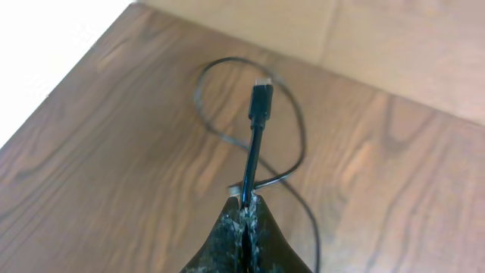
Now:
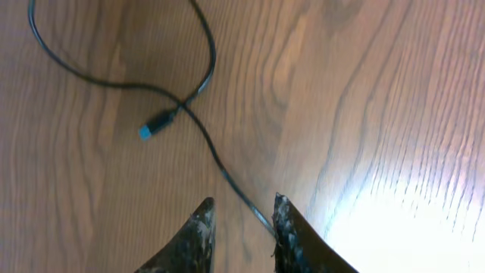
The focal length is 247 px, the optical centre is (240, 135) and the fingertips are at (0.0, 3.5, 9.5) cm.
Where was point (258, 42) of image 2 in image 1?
[333, 150]
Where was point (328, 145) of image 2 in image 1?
[377, 242]
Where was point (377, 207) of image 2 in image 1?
out of view
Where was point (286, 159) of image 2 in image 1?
[341, 242]
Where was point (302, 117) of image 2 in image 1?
[358, 212]
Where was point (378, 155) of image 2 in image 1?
[419, 262]
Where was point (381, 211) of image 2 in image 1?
out of view
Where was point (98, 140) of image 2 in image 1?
[195, 187]
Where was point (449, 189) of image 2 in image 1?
out of view
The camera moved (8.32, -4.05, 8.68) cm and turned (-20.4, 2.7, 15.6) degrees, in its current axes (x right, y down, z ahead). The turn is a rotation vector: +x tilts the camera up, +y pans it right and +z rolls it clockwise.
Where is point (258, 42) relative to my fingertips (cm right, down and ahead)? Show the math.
In image 1: (333, 150)
Lens distortion: small
Corrected for the turn = (333, 150) rotated by (20.4, -2.7, -15.6) degrees = (313, 36)
Shift in x = 313 - 258 = 55 px
Pixels from centre = 313 - 240 = 73 px
Depth = (focal length · move right - pixels from centre · move ahead) / shift = (247 · 8.32 - 73 · 8.68) / 55 = (2055.04 - 633.64) / 55 = 1421.4 / 55 = 25.8 cm
Right of the camera = (x - centre x) · depth / focal length = (258 - 240) · 25.8 / 247 = 1.9 cm
Down from the camera = (y - centre y) · depth / focal length = (42 - 135) · 25.8 / 247 = -9.7 cm
Offset = (right, down, depth) - fingertips = (1.9, -9.7, 25.8) - (0.0, 3.5, 9.5) = (1.9, -13.2, 16.3) cm
Between the fingers? no
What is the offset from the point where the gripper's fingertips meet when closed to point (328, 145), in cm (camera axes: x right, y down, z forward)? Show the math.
In image 1: (377, 242)
Lens distortion: small, but the point shifts too little to triangulate reliably
Depth by eye ≈ 24.5 cm
Right of the camera = (x - centre x) · depth / focal length = (328 - 240) · 24.5 / 247 = 8.7 cm
Down from the camera = (y - centre y) · depth / focal length = (145 - 135) · 24.5 / 247 = 1.0 cm
Offset = (right, down, depth) - fingertips = (8.7, 1.0, 24.5) - (0.0, 3.5, 9.5) = (8.7, -2.5, 15.0) cm
Between the fingers? no
